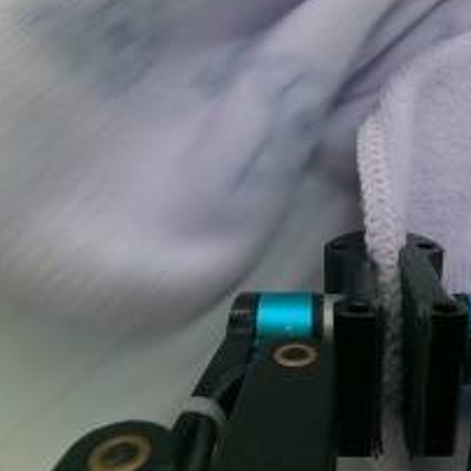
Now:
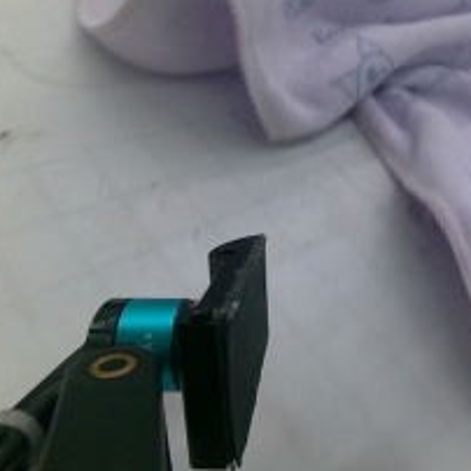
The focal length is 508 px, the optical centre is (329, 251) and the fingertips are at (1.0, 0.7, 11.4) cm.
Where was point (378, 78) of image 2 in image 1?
[315, 120]
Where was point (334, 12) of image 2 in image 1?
[224, 23]
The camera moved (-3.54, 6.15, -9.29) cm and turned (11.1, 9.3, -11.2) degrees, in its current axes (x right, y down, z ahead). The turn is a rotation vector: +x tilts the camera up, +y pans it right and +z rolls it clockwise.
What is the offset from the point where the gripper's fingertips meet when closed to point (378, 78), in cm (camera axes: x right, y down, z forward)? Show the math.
Match in image 1: (315, 120)
Lens distortion: small
With the camera's turn undone = (315, 120) rotated by (-11.1, -9.3, 11.2) degrees = (249, 211)
Parallax in y = 211 − 78 = 133 px
Pixels from centre = 211 − 251 = -40 px
Depth = (focal length × move down − pixels from centre × move ahead) / parallax = (508 × 6.15 − (-40) × (-9.29)) / 133 = (3124.2 − 371.6) / 133 = 2752.6 / 133 = 20.7 cm
Right of the camera = (x − centre x) × depth / focal length = (378 − 329) × 20.7 / 508 = 2.0 cm
Down from the camera = (y − centre y) × depth / focal length = (78 − 251) × 20.7 / 508 = -7.0 cm
From the fingertips = (right, down, depth) − fingertips = (2.0, -7.0, 20.7) − (1.0, 0.7, 11.4) = (1.0, -7.7, 9.3) cm
Is that point where the fingertips would close? no
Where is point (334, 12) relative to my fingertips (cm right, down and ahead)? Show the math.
Match in image 1: (224, 23)
Lens distortion: small
With the camera's turn undone = (224, 23) rotated by (-11.1, -9.3, 11.2) degrees = (182, 103)
Parallax in x = 182 − 334 = -152 px
Pixels from centre = 182 − 329 = -147 px
Depth = (focal length × move right − pixels from centre × move ahead) / parallax = (508 × (-3.54) − (-147) × (-9.29)) / (-152) = (-1798.32 − 1365.63) / (-152) = -3163.95 / (-152) = 20.8 cm
Right of the camera = (x − centre x) × depth / focal length = (334 − 329) × 20.8 / 508 = 0.2 cm
Down from the camera = (y − centre y) × depth / focal length = (12 − 251) × 20.8 / 508 = -9.8 cm
From the fingertips = (right, down, depth) − fingertips = (0.2, -9.8, 20.8) − (1.0, 0.7, 11.4) = (-0.8, -10.5, 9.4) cm
Is that point where the fingertips would close? no
